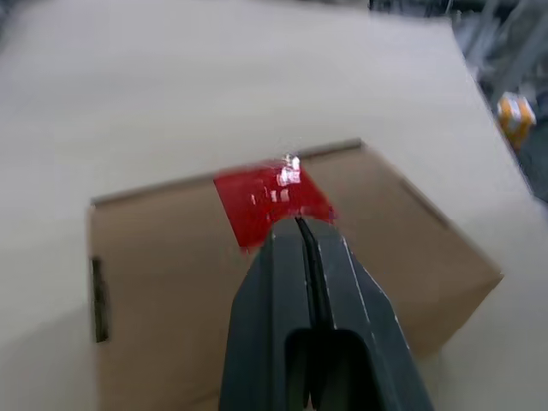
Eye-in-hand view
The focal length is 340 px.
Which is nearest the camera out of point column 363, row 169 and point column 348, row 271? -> Closer: point column 348, row 271
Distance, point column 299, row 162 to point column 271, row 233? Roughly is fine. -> Just about 10 cm.
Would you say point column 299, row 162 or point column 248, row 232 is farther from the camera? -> Point column 299, row 162 is the more distant one.
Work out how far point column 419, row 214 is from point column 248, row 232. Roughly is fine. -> 8 cm or so.
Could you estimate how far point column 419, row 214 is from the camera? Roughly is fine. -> That's 15 cm.
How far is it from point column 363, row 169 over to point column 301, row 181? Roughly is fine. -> Somewhere around 3 cm.
